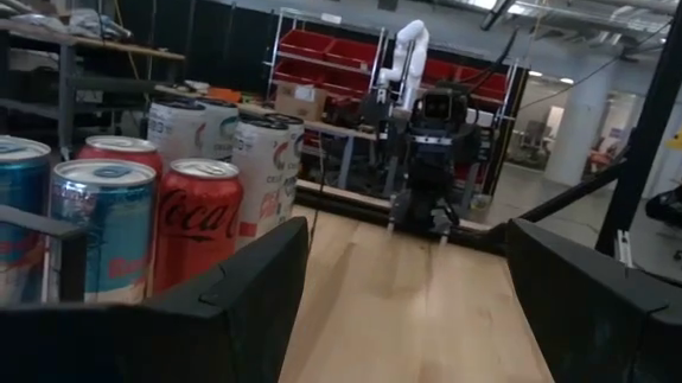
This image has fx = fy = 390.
The separation between the fingertips and the red can at (107, 146) measures 31.9 centimeters.
Depth-wise, along the approach, the slim blue-tabbed can at (101, 187) lies in front of the fingers by 10.5 centimeters.
Measured against the claw, the slim blue-tabbed can at (101, 187) lies left.
